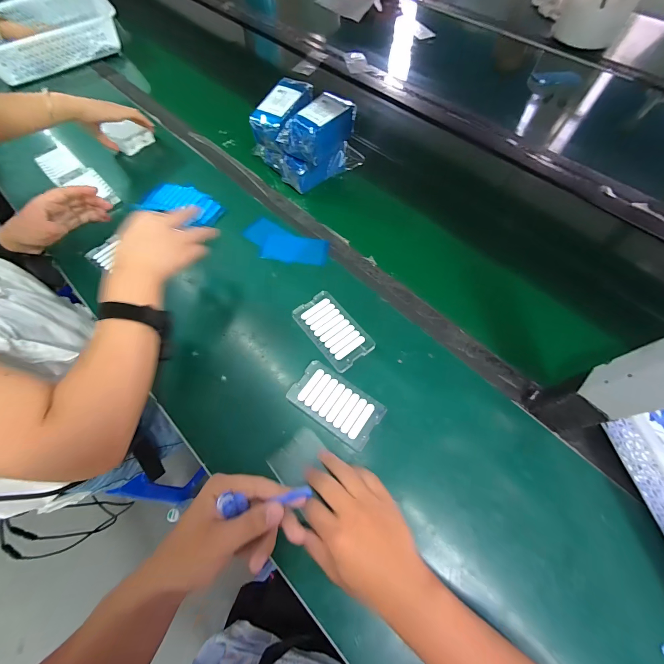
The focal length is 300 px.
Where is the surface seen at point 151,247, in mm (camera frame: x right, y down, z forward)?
(-226, -106, 378)

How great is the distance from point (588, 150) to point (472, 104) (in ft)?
2.037

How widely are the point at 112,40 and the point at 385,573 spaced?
1.353 m

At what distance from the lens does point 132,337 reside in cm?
33.3

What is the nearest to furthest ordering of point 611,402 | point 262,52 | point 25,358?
point 611,402, point 25,358, point 262,52

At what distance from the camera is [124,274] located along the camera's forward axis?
0.359m

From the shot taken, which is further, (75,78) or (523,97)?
(523,97)

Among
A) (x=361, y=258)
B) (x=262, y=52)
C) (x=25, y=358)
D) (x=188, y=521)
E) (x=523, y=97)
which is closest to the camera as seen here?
(x=188, y=521)

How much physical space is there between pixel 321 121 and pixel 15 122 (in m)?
0.532

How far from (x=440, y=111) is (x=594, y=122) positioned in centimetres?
143.9

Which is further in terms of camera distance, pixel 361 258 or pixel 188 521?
pixel 361 258

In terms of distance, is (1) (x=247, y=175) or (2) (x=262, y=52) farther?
(2) (x=262, y=52)

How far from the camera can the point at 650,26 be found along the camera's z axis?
1.029 m

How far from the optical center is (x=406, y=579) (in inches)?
10.68

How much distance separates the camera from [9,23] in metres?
0.773

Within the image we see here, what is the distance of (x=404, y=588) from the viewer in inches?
10.64

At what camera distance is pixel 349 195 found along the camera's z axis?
64.4cm

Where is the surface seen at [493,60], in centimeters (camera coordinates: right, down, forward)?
(79.4, -133.9, 148.8)

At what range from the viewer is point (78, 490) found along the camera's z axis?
55.0cm

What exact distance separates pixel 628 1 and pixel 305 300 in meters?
1.118

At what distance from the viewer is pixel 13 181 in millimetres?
655

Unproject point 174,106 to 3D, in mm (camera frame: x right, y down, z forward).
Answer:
(-507, -725, 970)

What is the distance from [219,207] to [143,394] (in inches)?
15.36
